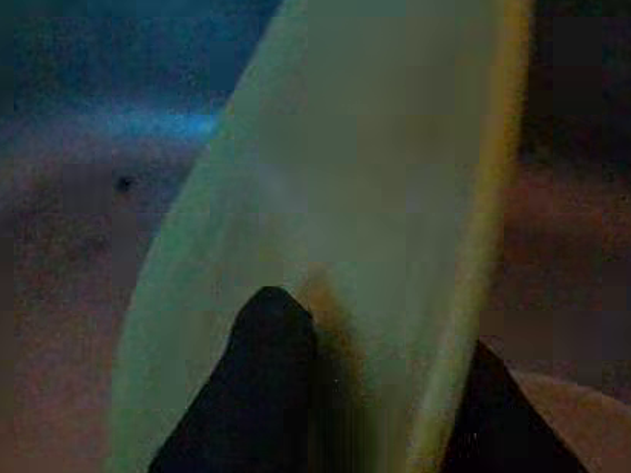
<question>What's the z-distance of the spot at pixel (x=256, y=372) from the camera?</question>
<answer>7.1 cm</answer>
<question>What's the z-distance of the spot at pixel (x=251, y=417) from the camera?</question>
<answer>6.4 cm</answer>
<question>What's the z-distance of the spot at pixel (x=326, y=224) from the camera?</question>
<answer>10.9 cm</answer>
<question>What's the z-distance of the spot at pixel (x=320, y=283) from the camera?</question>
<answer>10.4 cm</answer>
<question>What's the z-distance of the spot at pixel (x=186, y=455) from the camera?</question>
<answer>6.1 cm</answer>
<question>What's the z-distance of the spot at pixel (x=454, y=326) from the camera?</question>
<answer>6.6 cm</answer>
